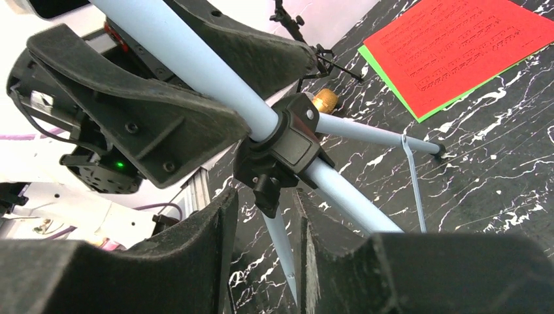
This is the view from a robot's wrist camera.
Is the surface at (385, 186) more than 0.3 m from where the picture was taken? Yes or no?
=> Yes
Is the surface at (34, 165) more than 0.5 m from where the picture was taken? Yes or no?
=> No
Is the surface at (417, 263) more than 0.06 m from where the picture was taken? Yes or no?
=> No
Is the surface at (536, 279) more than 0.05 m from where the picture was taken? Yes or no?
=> No
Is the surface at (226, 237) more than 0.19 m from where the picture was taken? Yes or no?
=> No
